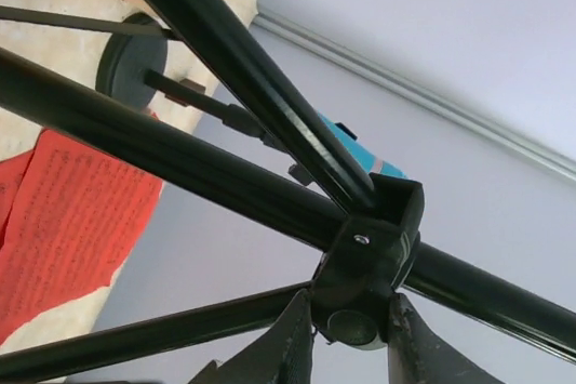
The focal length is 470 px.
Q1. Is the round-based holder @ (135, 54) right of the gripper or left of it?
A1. Left

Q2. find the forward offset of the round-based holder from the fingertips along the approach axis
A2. 34.2 cm

